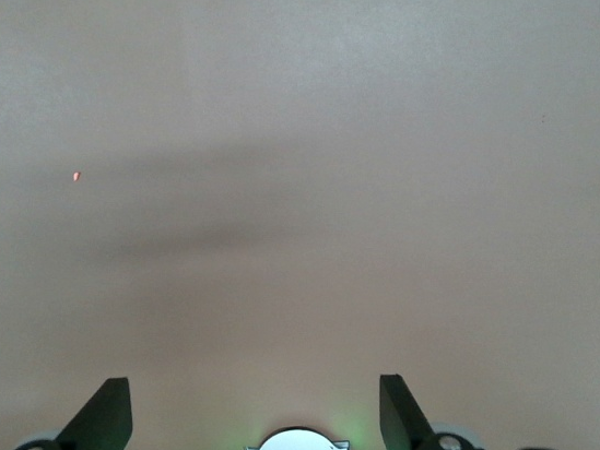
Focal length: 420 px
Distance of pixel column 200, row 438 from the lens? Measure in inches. 29.1 in
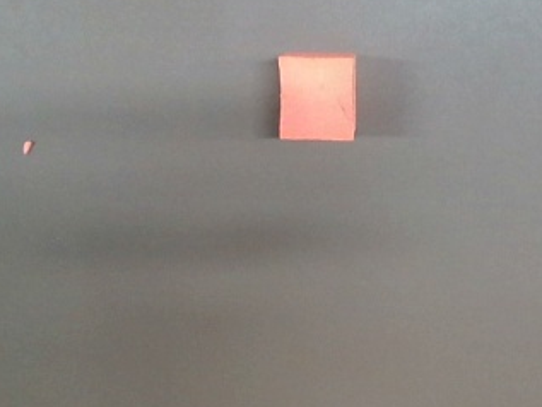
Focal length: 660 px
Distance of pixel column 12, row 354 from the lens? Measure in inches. 26.6 in
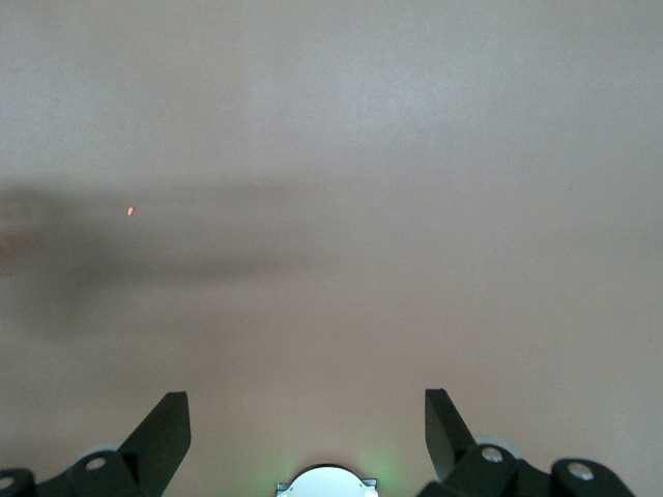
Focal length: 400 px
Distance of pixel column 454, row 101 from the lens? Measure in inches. 21.7 in
